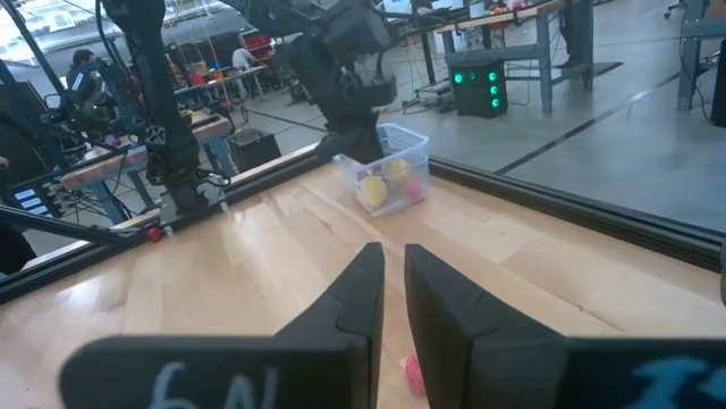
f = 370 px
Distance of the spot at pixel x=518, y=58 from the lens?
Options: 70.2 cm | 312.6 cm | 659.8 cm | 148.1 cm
312.6 cm
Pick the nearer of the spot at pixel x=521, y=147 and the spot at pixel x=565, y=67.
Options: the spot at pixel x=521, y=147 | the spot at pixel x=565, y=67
the spot at pixel x=521, y=147
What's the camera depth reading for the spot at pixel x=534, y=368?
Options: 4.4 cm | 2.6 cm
4.4 cm
